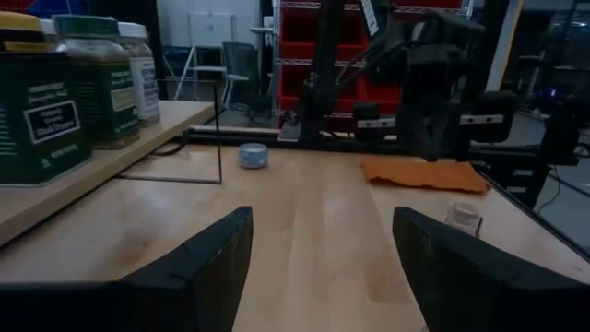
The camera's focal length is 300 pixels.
Question: What distance separates the spot at pixel x=205, y=235 from the camera in cm?
Answer: 7.9 centimeters.

Question: From this vantage point, how far off is the spot at pixel x=551, y=228 in cm?
Answer: 46.4 centimeters.

Question: Range to the spot at pixel x=404, y=307 in cm?
Answer: 31.1 centimeters.

Question: Give me the range from the camera to the spot at pixel x=495, y=206. Answer in cm.
Answer: 52.8 centimeters.

Question: Please tell me the depth of the spot at pixel x=537, y=247 as seen from the camera. Answer in cm.
Answer: 41.9 centimeters.

Question: What distance is the spot at pixel x=388, y=196 from the camera at in cm?
Answer: 54.4 centimeters.

Question: Estimate the distance between the camera and the spot at pixel x=324, y=316. Answer in cm.
Answer: 29.5 centimeters.

